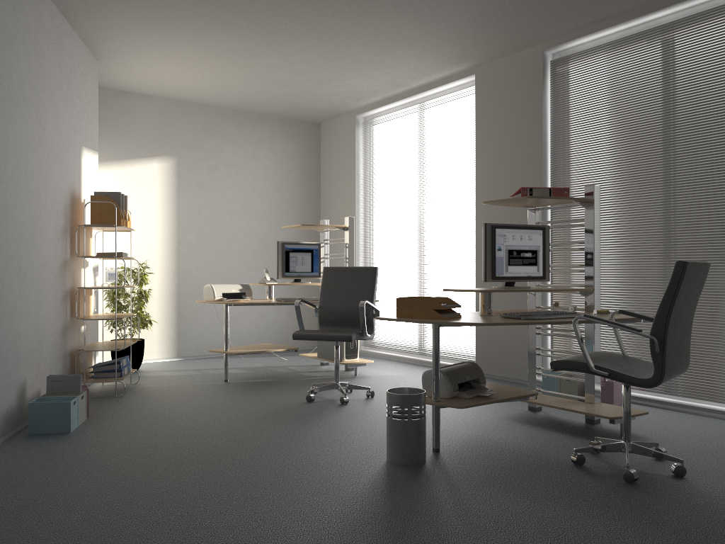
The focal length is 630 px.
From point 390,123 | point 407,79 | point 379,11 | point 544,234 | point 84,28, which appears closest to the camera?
point 544,234

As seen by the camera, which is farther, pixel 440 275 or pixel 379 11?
pixel 440 275

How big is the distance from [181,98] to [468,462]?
5575 millimetres

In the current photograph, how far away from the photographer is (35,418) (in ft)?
12.7

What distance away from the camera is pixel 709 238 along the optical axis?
4401mm

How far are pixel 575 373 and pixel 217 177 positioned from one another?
491cm

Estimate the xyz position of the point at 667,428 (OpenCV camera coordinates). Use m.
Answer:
(1.94, 1.00, 4.01)

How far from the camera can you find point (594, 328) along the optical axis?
4.10 m

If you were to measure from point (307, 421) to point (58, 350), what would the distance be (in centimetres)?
206

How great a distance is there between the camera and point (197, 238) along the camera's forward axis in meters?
7.37

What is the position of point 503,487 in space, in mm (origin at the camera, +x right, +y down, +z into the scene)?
(648, 995, 2897)

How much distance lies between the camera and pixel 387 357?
7194 mm

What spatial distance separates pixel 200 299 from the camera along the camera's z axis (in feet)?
24.2

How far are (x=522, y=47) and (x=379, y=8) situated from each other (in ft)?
5.03

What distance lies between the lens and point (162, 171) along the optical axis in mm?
7119

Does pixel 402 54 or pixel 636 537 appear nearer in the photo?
pixel 636 537

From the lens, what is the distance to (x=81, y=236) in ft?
16.9

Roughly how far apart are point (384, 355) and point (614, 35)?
159 inches

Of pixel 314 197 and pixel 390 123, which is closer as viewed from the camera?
pixel 390 123

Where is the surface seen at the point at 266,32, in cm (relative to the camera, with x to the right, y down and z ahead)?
(-80, -199, 523)

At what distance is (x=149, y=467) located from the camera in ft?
10.5

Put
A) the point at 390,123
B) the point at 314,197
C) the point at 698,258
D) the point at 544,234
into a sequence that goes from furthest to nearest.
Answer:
1. the point at 314,197
2. the point at 390,123
3. the point at 698,258
4. the point at 544,234

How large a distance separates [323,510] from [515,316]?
5.03ft
